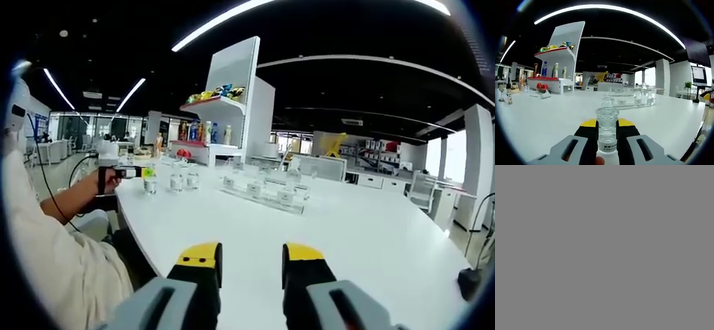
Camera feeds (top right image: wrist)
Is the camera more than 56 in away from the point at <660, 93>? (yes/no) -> yes
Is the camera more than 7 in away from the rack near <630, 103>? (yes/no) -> yes
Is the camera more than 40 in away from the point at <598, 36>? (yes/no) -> yes
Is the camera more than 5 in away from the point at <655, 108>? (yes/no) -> yes
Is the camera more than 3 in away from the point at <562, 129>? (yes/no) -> yes
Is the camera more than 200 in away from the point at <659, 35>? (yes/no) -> no
